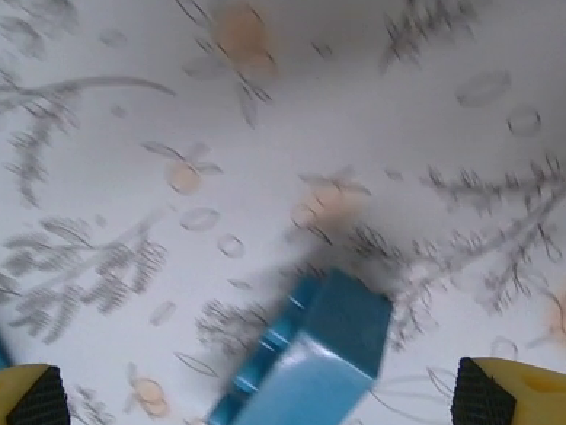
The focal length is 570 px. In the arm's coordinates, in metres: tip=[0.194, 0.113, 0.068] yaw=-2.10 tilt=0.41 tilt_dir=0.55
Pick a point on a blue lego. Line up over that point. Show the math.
Blue lego: at (315, 363)
Going straight down, the gripper lands at: (329, 269)
Error right in the picture ≈ 0.003 m
Error up in the picture ≈ -0.012 m
Picture right, in the arm's axes = (cos(yaw), sin(yaw)) = (cos(-2.10), sin(-2.10)) = (-0.505, -0.863)
Picture up, in the arm's axes = (-sin(yaw), cos(yaw)) = (0.863, -0.505)
Move = error right × picture right + error up × picture up = 0.003 × (-0.505, -0.863) + (-0.012) × (0.863, -0.505) = (-0.012, 0.003) m
Target = tip + move = (0.194, 0.113) + (-0.012, 0.003) = (0.182, 0.116) m
Distance to move = √((-0.012)² + 0.003²) = 0.012 m
Lined up before moving (within 0.02 m)? 0.012 < 0.02, so yes
